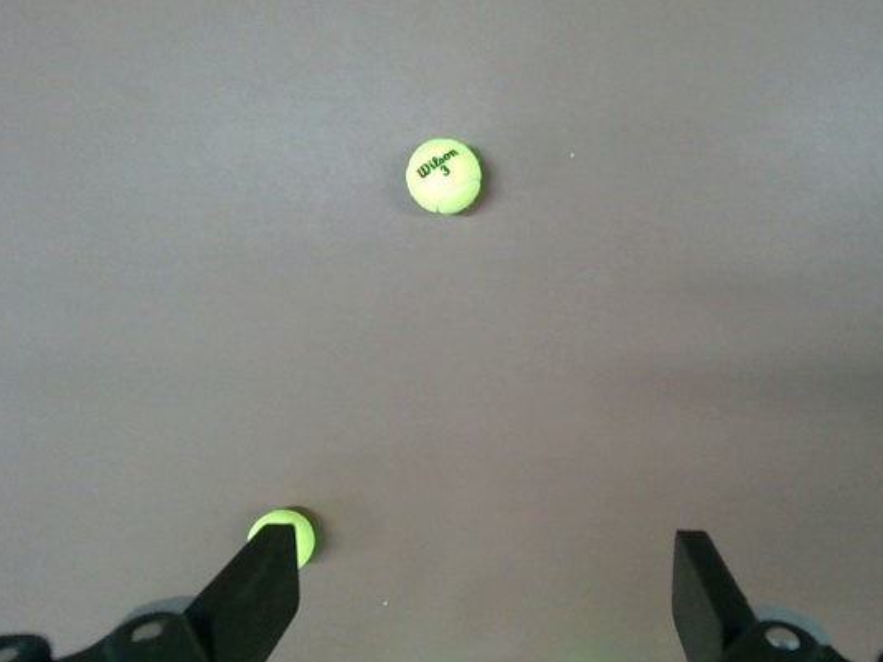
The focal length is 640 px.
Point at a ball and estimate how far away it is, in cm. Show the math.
Location: (443, 177)
Edge pixels: (406, 176), (481, 176)
Span in the image = 481 - 406 = 75 px
True span ~ 6.7 cm
Depth = focal length * true span / span in the image = 640 * 6.7 / 75 = 57.2 cm
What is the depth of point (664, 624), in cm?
71.5
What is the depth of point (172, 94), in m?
0.622
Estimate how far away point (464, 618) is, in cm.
72.1
